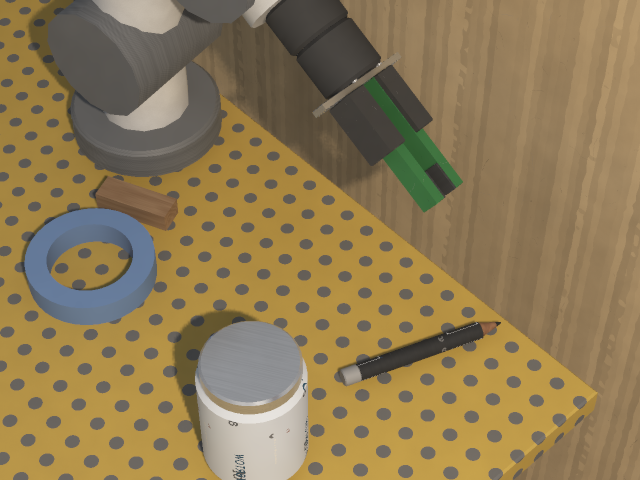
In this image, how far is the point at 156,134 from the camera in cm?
139.7

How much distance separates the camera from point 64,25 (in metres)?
1.314

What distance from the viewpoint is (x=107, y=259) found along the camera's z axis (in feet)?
4.411

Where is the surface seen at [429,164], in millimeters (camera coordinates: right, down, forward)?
(91, -63, 1243)

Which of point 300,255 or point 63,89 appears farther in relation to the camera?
point 63,89

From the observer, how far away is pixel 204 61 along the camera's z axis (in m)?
1.954

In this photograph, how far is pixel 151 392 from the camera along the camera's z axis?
49.25 inches

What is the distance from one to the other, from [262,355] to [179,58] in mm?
337

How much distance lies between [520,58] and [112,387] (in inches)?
20.11

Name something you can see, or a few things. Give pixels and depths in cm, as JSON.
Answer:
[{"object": "jar", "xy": [253, 402], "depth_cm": 110.1}, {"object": "block", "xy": [137, 202], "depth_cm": 136.3}]

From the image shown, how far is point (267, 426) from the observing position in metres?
1.119

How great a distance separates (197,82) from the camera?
1442mm

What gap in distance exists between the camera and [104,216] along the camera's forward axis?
1.346 meters

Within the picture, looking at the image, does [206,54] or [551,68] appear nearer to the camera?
[551,68]

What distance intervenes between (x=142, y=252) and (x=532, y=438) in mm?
376

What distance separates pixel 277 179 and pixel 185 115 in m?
0.106

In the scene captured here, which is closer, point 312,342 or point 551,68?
point 312,342

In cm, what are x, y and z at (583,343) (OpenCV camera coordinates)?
(28.7, 11.3, 163.0)
